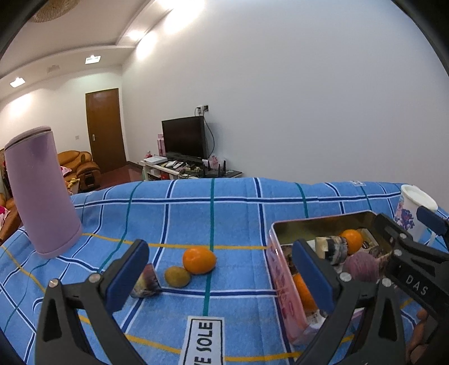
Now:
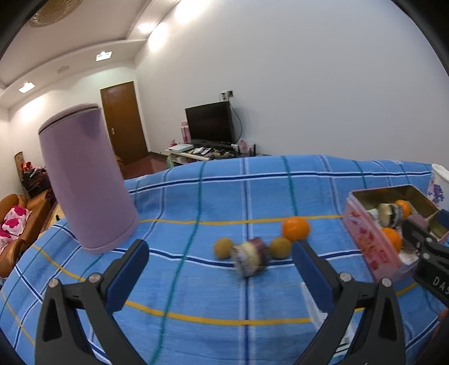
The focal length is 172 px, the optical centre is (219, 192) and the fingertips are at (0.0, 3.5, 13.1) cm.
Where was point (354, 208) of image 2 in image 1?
[272, 242]
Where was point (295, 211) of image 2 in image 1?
[211, 239]
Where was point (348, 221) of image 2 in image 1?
[269, 255]
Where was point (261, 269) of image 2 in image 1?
[155, 293]
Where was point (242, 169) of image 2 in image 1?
[167, 192]
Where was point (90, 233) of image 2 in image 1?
[40, 240]
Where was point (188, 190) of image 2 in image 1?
[120, 209]
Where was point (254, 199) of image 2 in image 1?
[173, 224]
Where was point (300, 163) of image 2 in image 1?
[228, 187]
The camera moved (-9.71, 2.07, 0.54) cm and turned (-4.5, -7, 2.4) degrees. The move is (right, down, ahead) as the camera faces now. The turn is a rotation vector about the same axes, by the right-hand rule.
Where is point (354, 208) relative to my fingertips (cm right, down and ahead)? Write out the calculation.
Match in image 1: (272, 242)
Lens distortion: too large to triangulate
Depth ≈ 18.4 cm
Right of the camera ≈ 18.7 cm
Down from the camera ≈ 2.2 cm
From the fingertips = (right, down, depth) - fingertips = (18.7, 2.2, 18.4) - (0.0, 3.5, 13.1) = (18.7, -1.3, 5.3) cm
Would the fingertips close on that exact spot? no
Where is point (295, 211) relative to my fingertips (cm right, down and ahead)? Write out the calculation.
Match in image 1: (211, 239)
Lens distortion: too large to triangulate
Depth ≈ 25.0 cm
Right of the camera ≈ 12.0 cm
Down from the camera ≈ 3.0 cm
From the fingertips = (right, down, depth) - fingertips = (12.0, 3.0, 25.0) - (0.0, 3.5, 13.1) = (12.0, -0.5, 11.9) cm
Would the fingertips close on that exact spot? no
